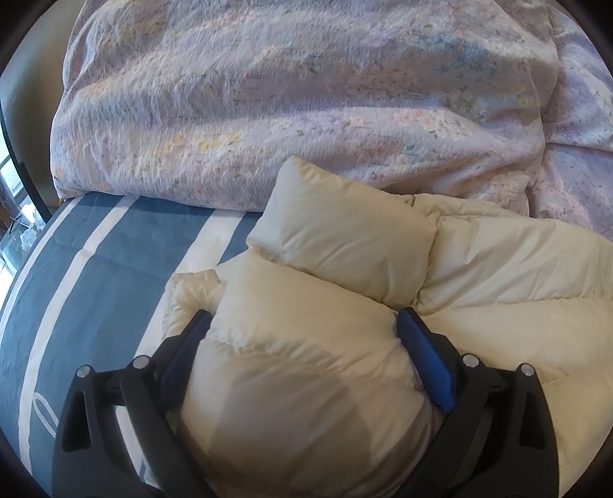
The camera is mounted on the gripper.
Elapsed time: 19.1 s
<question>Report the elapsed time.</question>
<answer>The elapsed time is 19.1 s.</answer>
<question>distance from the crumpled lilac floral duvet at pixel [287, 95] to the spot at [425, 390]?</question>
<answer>Roughly 175 millimetres in a straight line.</answer>
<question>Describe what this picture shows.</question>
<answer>A gripper with two dark fingers is holding a puffy cream quilted garment over a blue and white striped surface, with a crumpled pale floral fabric behind it.</answer>
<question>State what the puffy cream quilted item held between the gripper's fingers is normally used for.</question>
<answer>It looks like a padded jacket, which is normally worn to keep warm.</answer>
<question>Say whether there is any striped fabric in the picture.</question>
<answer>Yes, there is.</answer>
